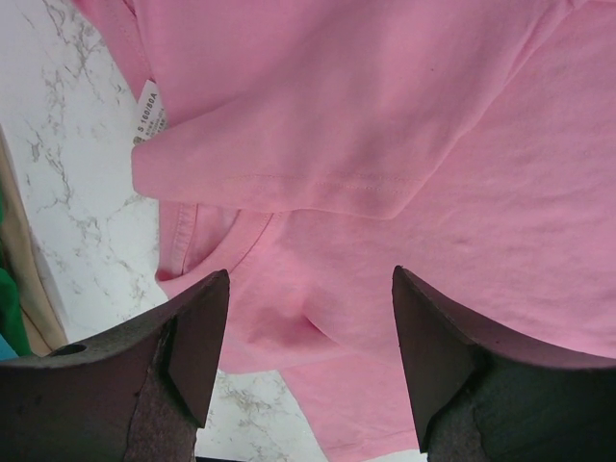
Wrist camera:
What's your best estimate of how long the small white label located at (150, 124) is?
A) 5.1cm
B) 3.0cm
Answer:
B
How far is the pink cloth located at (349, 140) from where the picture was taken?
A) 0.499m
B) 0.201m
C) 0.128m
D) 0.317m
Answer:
B
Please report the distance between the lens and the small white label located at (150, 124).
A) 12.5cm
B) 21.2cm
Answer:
B
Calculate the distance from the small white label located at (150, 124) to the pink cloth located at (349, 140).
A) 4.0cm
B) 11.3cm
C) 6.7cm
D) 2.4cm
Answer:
B
